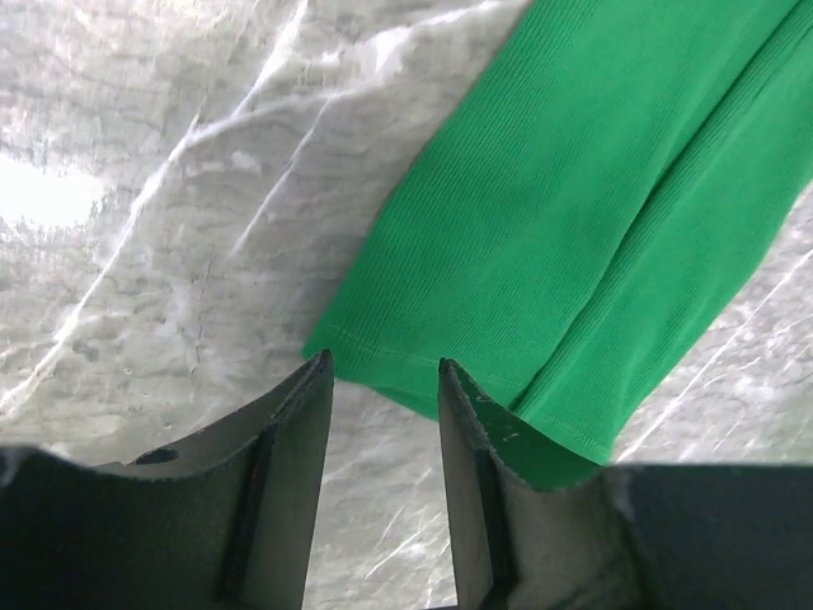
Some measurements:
Ignoring sideways offset, the green fabric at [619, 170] is ahead of the fingertips along the gripper's pointing direction by 0.08 m.
To grasp the green fabric, the jaws have to slide right.
